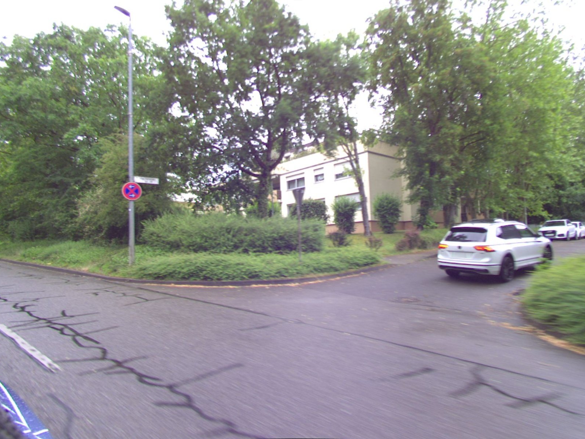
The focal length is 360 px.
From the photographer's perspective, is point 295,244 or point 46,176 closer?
point 295,244

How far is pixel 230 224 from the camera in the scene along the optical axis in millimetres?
12780

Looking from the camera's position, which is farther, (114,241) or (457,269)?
(114,241)

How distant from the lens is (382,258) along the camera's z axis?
14272 mm

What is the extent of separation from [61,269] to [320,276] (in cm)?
1048

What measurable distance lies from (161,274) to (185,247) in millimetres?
2030

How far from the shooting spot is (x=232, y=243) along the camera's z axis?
12.9 meters

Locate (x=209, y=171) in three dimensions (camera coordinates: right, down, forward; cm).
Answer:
(-417, -236, 1850)

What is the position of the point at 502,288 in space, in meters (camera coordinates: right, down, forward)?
(5.42, 1.74, 9.32)

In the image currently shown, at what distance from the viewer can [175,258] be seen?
38.4ft

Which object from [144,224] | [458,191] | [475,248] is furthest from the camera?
[458,191]

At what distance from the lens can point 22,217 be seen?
35177 millimetres

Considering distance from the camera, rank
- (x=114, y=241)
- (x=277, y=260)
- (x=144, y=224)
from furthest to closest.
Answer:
(x=114, y=241) → (x=144, y=224) → (x=277, y=260)

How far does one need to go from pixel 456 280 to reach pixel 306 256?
16.5 feet

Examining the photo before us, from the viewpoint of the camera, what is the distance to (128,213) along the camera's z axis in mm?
15783

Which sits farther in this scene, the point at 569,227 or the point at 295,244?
the point at 569,227

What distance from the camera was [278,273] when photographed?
37.0ft

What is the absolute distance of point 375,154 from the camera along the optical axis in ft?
99.8

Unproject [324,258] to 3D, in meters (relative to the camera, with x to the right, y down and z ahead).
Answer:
(1.18, 1.37, 13.24)

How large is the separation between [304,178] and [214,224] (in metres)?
23.0

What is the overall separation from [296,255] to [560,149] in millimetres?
22753

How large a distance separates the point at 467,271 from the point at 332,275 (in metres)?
4.08

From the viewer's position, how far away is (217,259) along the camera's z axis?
1104cm
